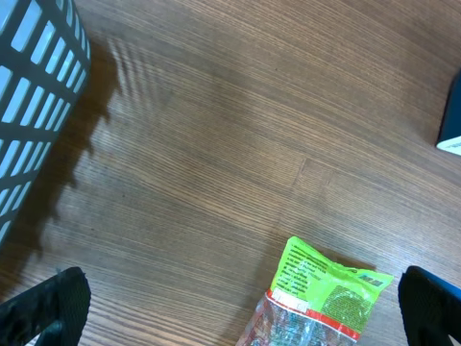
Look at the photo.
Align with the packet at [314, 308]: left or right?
right
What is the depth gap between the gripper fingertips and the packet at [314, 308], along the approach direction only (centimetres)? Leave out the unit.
16.8
